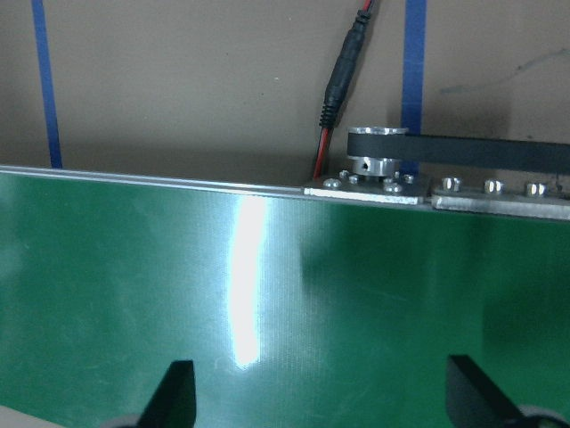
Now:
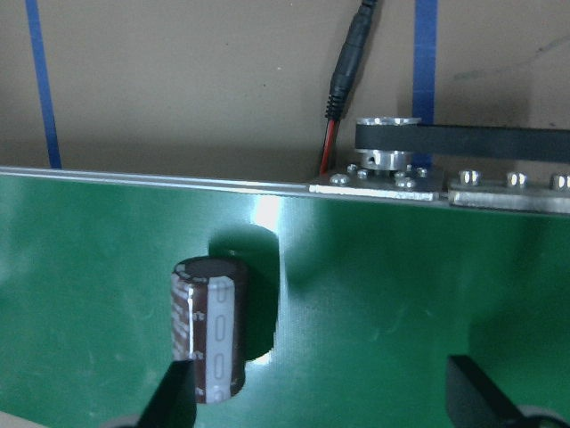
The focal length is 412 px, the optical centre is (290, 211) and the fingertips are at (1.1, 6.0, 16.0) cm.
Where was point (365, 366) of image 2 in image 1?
[354, 356]
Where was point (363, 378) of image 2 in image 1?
[351, 367]
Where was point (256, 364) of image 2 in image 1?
[250, 358]
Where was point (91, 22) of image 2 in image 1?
[96, 29]
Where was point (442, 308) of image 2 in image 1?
[423, 301]
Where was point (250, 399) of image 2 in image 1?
[243, 392]
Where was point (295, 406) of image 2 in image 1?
[287, 395]
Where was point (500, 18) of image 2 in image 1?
[483, 38]
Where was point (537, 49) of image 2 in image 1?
[516, 67]
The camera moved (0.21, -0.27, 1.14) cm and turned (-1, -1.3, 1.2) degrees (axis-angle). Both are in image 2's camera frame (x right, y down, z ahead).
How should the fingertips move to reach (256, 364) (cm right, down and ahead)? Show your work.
In image 1: (250, 358)
Lens distortion: small
Corrected for the turn = (250, 358) rotated by (1, 1.3, -1.2) degrees = (263, 350)
Disparity in y = 350 - 364 = -14 px
Pixels from centre = 350 - 211 = 139 px
Depth = (focal length * move down - pixels from centre * move ahead) / disparity = (412 * (-0.27) - 139 * 1.14) / (-14) = (-111.24 - 158.46) / (-14) = -269.7 / (-14) = 19.3 cm
Right of the camera = (x - centre x) * depth / focal length = (256 - 290) * 19.3 / 412 = -1.6 cm
Down from the camera = (y - centre y) * depth / focal length = (364 - 211) * 19.3 / 412 = 7.2 cm
From the fingertips = (right, down, depth) - fingertips = (-1.6, 7.2, 19.3) - (1.1, 6.0, 16.0) = (-2.7, 1.2, 3.3) cm
Is that point where the fingertips would close? no
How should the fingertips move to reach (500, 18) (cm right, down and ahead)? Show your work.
In image 1: (483, 38)
Lens distortion: small
Corrected for the turn = (483, 38) rotated by (1, 1.3, -1.2) degrees = (492, 23)
Disparity in x = 492 - 500 = -8 px, too small to triangulate
Depth by eye ~ 18.2 cm
Right of the camera = (x - centre x) * depth / focal length = (500 - 290) * 18.2 / 412 = 9.3 cm
Down from the camera = (y - centre y) * depth / focal length = (18 - 211) * 18.2 / 412 = -8.5 cm
From the fingertips = (right, down, depth) - fingertips = (9.3, -8.5, 18.2) - (1.1, 6.0, 16.0) = (8.2, -14.5, 2.2) cm
Is that point where the fingertips would close? no
